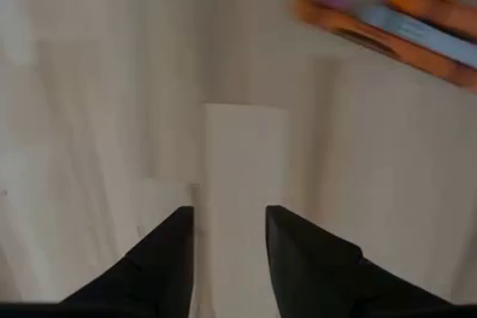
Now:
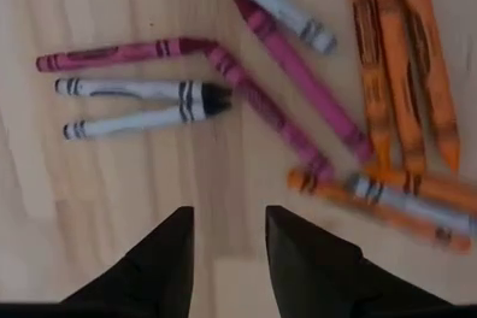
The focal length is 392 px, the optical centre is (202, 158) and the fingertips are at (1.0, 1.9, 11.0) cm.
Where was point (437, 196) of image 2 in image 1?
[464, 31]
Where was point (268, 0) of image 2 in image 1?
out of view
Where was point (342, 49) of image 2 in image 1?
out of view
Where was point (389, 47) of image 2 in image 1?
out of view
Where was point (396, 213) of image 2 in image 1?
[413, 48]
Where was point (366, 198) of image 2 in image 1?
[381, 28]
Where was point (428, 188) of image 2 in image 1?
[456, 22]
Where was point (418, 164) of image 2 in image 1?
out of view
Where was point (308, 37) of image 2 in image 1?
out of view
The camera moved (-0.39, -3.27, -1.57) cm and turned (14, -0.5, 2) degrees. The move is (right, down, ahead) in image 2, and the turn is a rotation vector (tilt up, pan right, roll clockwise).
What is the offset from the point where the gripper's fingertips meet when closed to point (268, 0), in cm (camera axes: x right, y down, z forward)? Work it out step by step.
Match in image 1: out of view, so can't triangulate
Depth ≈ 16.1 cm
Right of the camera = (x − centre x) × depth / focal length = (268 − 202) × 16.1 / 392 = 2.7 cm
Down from the camera = (y − centre y) × depth / focal length = (0 − 158) × 16.1 / 392 = -6.5 cm
From the fingertips = (right, down, depth) − fingertips = (2.7, -6.5, 16.1) − (1.0, 1.9, 11.0) = (1.7, -8.4, 5.1) cm
If I closed now, would that point be between the fingertips? no
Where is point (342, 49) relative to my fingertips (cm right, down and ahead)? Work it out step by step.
Match in image 1: out of view, so can't triangulate
Depth ≈ 16.4 cm
Right of the camera = (x − centre x) × depth / focal length = (342 − 202) × 16.4 / 392 = 5.9 cm
Down from the camera = (y − centre y) × depth / focal length = (49 − 158) × 16.4 / 392 = -4.6 cm
From the fingertips = (right, down, depth) − fingertips = (5.9, -4.6, 16.4) − (1.0, 1.9, 11.0) = (4.9, -6.5, 5.4) cm
If I closed now, would that point be between the fingertips? no
